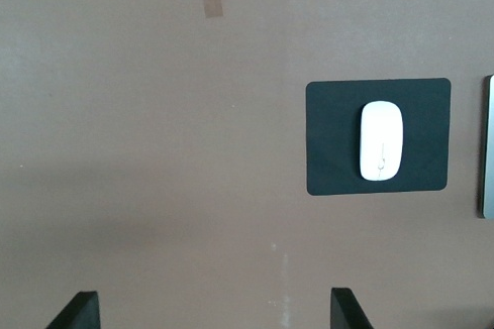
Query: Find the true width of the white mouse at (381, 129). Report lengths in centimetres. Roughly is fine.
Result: 6 centimetres
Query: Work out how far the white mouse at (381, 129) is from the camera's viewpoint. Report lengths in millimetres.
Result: 540 millimetres
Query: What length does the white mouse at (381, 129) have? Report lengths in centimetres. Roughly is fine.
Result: 11 centimetres
